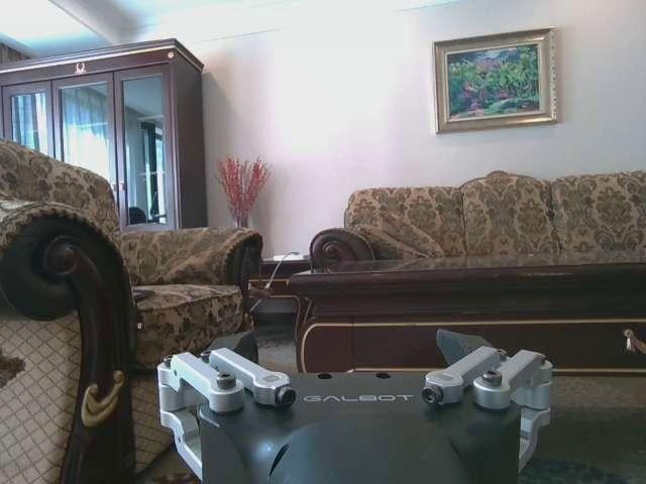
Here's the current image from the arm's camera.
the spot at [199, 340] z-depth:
111cm
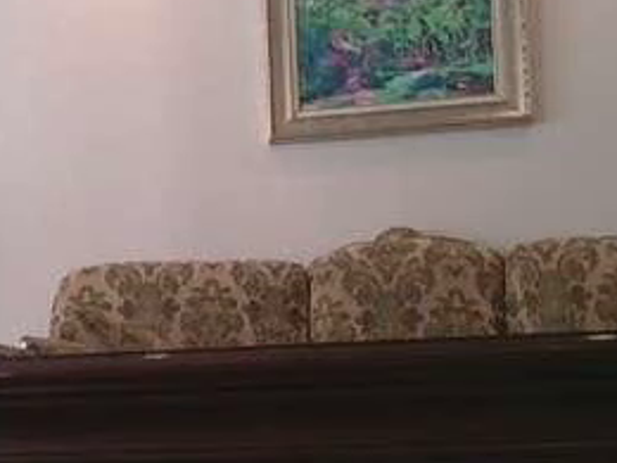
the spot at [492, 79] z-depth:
297cm
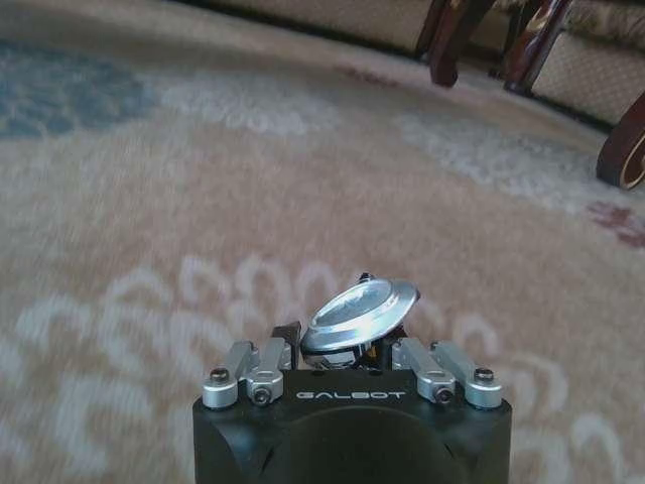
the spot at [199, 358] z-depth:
22cm
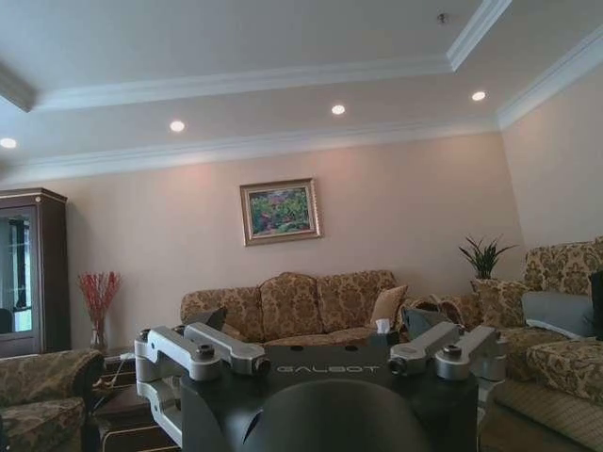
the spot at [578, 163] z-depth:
317cm
